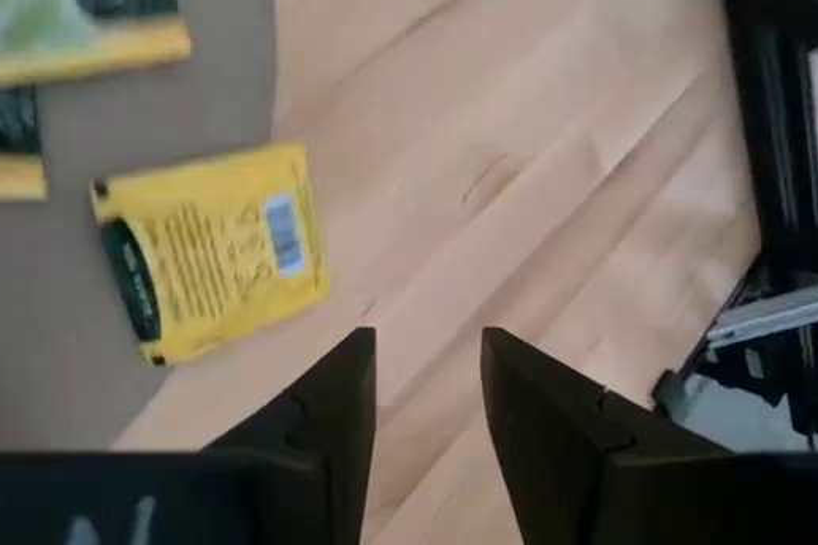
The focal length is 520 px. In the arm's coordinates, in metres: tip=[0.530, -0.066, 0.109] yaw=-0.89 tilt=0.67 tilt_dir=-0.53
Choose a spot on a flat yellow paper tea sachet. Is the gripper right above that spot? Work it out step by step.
Flat yellow paper tea sachet: at (211, 251)
Where the gripper would land: (251, 288)
Error right in the picture ≈ -0.014 m
Error up in the picture ≈ 0.014 m
Picture right, in the arm's axes = (cos(yaw), sin(yaw)) = (cos(-0.89), sin(-0.89)) = (0.629, -0.777)
Picture up, in the arm's axes = (-sin(yaw), cos(yaw)) = (0.777, 0.629)
Move = error right × picture right + error up × picture up = -0.014 × (0.629, -0.777) + 0.014 × (0.777, 0.629) = (0.002, 0.020) m
Target = tip + move = (0.530, -0.066) + (0.002, 0.020) = (0.532, -0.046) m
Distance to move = √(0.002² + 0.020²) = 0.02010 m
Lined up (within 0.02 m)? 0.02010 ≥ 0.02, so no
